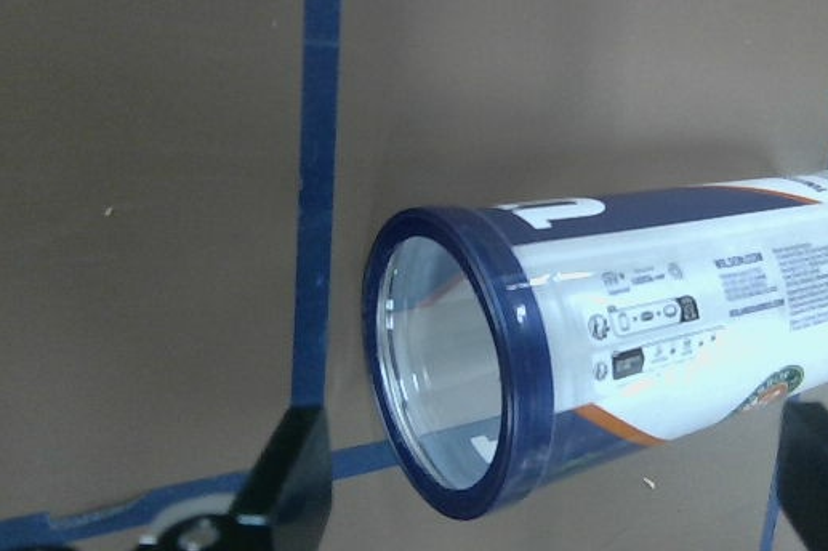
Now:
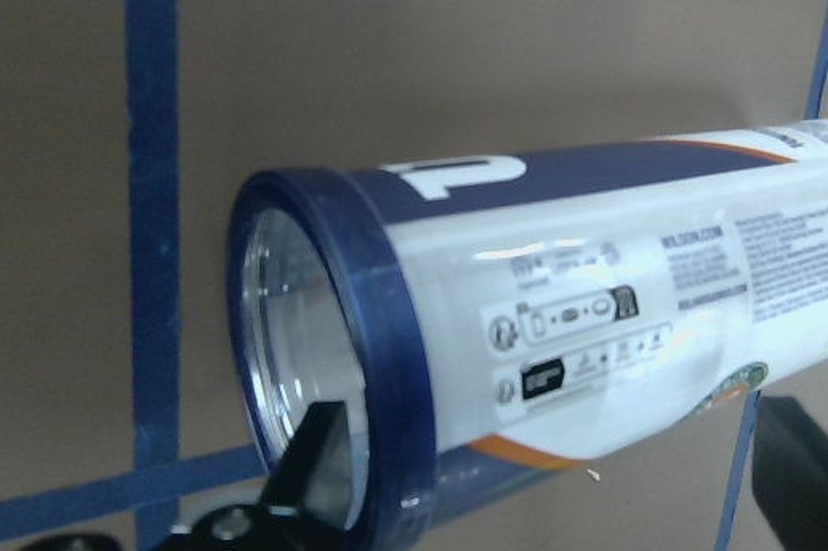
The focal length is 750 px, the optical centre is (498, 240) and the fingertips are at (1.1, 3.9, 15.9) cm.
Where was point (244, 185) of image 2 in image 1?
[385, 225]
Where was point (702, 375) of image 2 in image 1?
[749, 372]
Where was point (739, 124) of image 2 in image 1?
[772, 173]
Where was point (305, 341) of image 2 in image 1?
[419, 346]
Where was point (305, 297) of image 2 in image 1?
[420, 312]
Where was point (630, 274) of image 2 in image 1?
[691, 287]
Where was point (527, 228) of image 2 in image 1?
[612, 250]
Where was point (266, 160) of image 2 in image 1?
[401, 208]
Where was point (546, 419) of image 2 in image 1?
[630, 396]
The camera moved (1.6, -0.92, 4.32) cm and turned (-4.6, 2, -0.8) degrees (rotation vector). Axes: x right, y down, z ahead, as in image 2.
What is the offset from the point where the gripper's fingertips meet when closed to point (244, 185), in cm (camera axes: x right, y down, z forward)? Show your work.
In image 1: (385, 225)
Lens distortion: small
Without the rotation = (385, 225) rotated by (4.6, -2, 0.8) degrees = (358, 162)
Shift in x = 358 - 244 = 114 px
Pixels from centre = 358 - 498 = -140 px
Depth = (focal length · move right - pixels from centre · move ahead) / shift = (750 · 1.6 - (-140) · 4.32) / 114 = (1200 - (-604.8)) / 114 = 1804.8 / 114 = 15.8 cm
Right of the camera = (x - centre x) · depth / focal length = (244 - 498) · 15.8 / 750 = -5.4 cm
Down from the camera = (y - centre y) · depth / focal length = (185 - 240) · 15.8 / 750 = -1.2 cm
Offset = (right, down, depth) - fingertips = (-5.4, -1.2, 15.8) - (1.1, 3.9, 15.9) = (-6.5, -5.1, -0.1) cm
Would closing now pinch that exact spot? no
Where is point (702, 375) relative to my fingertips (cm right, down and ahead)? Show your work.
In image 1: (749, 372)
Lens distortion: small
Without the rotation = (749, 372) rotated by (4.6, -2, 0.8) degrees = (716, 313)
Shift in y = 313 - 375 = -62 px
Pixels from centre = 313 - 240 = 73 px
Depth = (focal length · move down - pixels from centre · move ahead) / shift = (750 · (-0.92) - 73 · 4.32) / (-62) = (-690 - 315.36) / (-62) = -1005.36 / (-62) = 16.2 cm
Right of the camera = (x - centre x) · depth / focal length = (702 - 498) · 16.2 / 750 = 4.4 cm
Down from the camera = (y - centre y) · depth / focal length = (375 - 240) · 16.2 / 750 = 2.9 cm
Offset = (right, down, depth) - fingertips = (4.4, 2.9, 16.2) - (1.1, 3.9, 15.9) = (3.3, -1.0, 0.3) cm
Would closing now pinch that exact spot? maybe
